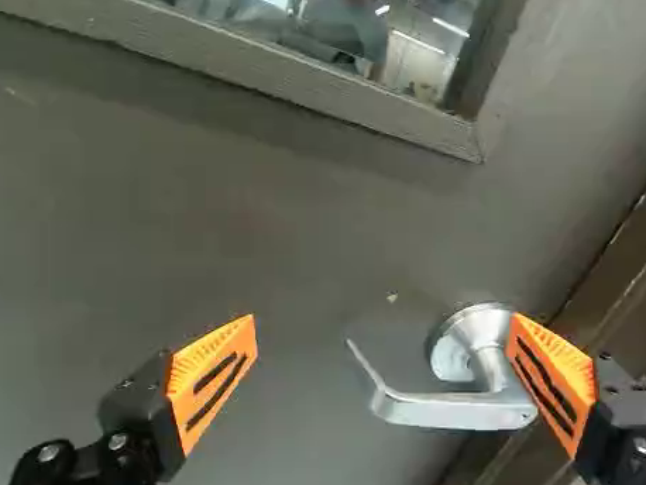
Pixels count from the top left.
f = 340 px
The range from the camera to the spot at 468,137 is 18.7cm.
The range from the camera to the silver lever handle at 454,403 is 20.6cm.
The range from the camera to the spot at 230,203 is 21.2cm.
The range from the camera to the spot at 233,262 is 22.9cm.
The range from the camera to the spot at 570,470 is 24.2cm.
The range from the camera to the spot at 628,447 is 8.8cm.
